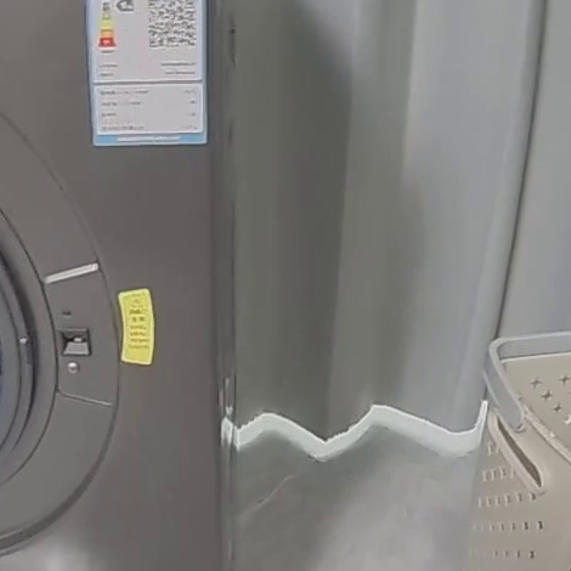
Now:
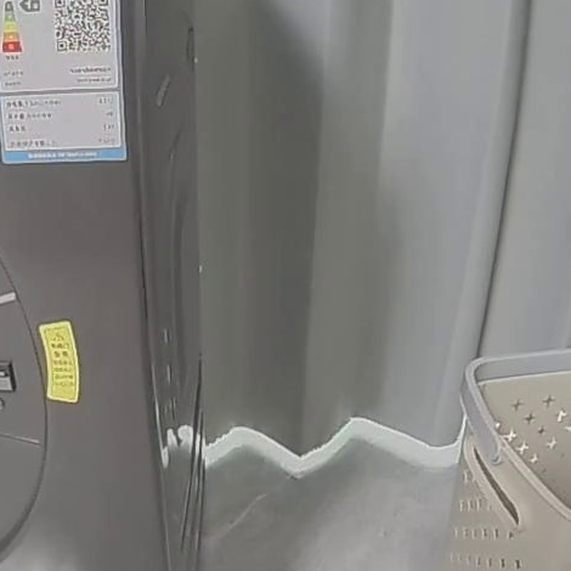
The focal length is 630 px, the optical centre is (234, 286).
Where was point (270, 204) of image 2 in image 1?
[299, 197]
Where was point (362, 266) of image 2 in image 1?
[386, 257]
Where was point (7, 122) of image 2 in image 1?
[100, 108]
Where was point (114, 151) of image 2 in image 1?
[197, 136]
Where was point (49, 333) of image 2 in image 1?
[128, 300]
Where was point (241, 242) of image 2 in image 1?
[270, 233]
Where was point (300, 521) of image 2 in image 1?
[326, 501]
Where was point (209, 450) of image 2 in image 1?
[239, 434]
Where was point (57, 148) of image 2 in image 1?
[145, 133]
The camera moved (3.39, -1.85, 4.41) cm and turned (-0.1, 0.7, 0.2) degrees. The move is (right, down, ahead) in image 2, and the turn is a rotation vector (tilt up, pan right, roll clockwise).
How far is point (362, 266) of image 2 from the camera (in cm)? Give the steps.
Match in image 1: (386, 257)
Lens distortion: small
Without the rotation = (386, 257) rotated by (0.1, -0.7, -0.2) degrees = (378, 255)
Parallax in x = 378 - 362 = 16 px
Pixels from centre = 378 - 234 = 144 px
Depth = (focal length · move right - pixels from centre · move ahead) / parallax = (630 · 3.39 - 144 · 4.41) / 16 = (2135.7 - 635.04) / 16 = 1500.66 / 16 = 93.8 cm
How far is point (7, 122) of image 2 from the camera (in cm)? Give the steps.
Match in image 1: (100, 108)
Lens distortion: too large to triangulate
Depth ≈ 30.8 cm
